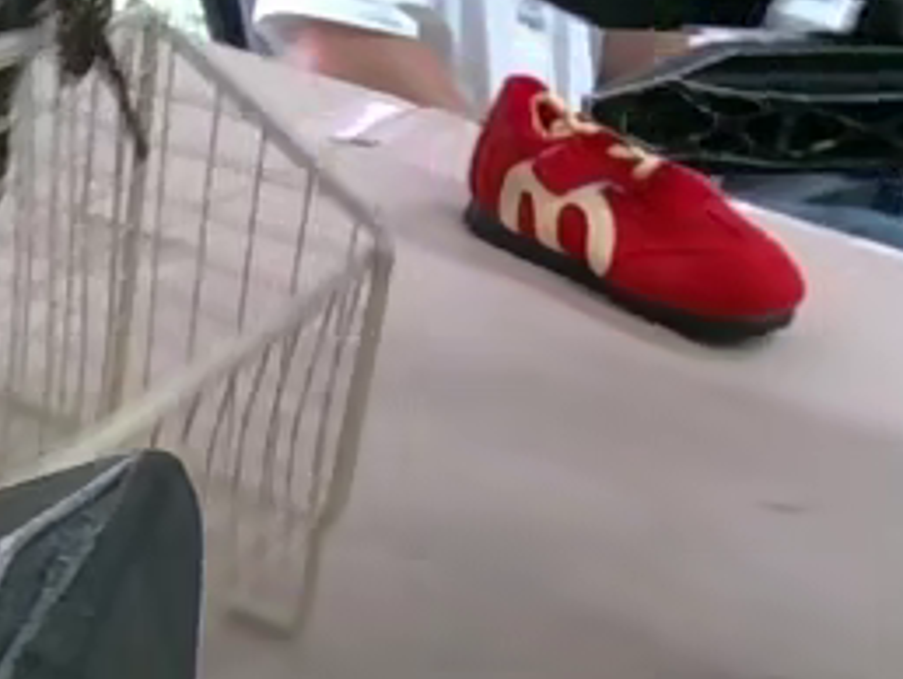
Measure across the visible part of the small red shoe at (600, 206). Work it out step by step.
Physical span ~ 15.6 cm
Endpoints: (476, 144), (798, 305)
Apparent span = sqrt((798 - 476)**2 + (305 - 144)**2) = 360 px
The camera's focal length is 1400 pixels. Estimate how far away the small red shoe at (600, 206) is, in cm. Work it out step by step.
Depth = focal length * physical span / apparent span = 1400 * 15.6 / 360 = 60.7 cm
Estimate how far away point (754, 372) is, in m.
0.548
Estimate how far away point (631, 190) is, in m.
0.586
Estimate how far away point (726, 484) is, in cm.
46.0
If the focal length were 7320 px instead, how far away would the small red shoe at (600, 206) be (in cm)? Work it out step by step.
Depth = focal length * physical span / apparent span = 7320 * 15.6 / 360 = 317.2 cm
